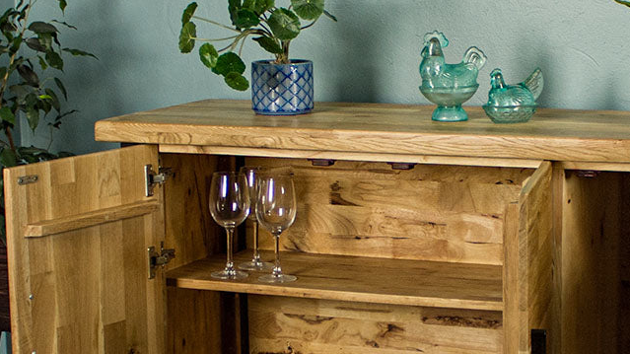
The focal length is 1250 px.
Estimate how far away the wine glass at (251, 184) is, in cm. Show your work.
Endpoints: (257, 168), (255, 272)
Real span ~ 24.2 cm
Apparent span = sqrt((257 - 255)**2 + (272 - 168)**2) = 104 px
Distance = focal length * real span / apparent span = 1250 * 24.2 / 104 = 290.9 cm
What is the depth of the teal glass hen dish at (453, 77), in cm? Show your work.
Endpoints: (440, 32), (440, 121)
Real span ~ 19.9 cm
Apparent span = 121 - 32 = 89 px
Distance = focal length * real span / apparent span = 1250 * 19.9 / 89 = 279.5 cm
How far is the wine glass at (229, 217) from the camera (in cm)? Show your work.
Endpoints: (229, 171), (229, 279)
Real span ~ 25.0 cm
Apparent span = 279 - 171 = 108 px
Distance = focal length * real span / apparent span = 1250 * 25.0 / 108 = 289.4 cm
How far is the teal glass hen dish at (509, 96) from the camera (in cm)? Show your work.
Endpoints: (488, 92), (541, 92)
Real span ~ 11.8 cm
Apparent span = 541 - 488 = 53 px
Distance = focal length * real span / apparent span = 1250 * 11.8 / 53 = 278.3 cm
